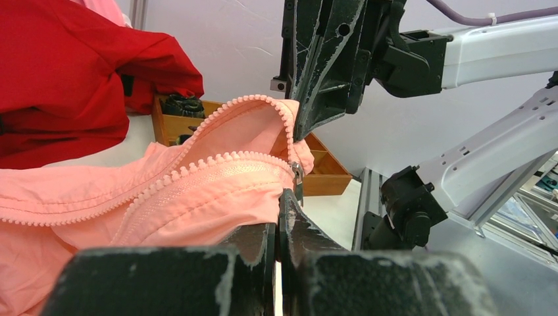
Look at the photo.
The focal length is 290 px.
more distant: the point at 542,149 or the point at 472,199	point at 472,199
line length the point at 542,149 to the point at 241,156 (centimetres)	39.6
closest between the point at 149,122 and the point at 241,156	point at 241,156
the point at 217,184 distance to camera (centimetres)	10.9
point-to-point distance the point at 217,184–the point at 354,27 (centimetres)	14.4
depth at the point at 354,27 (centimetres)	18.8
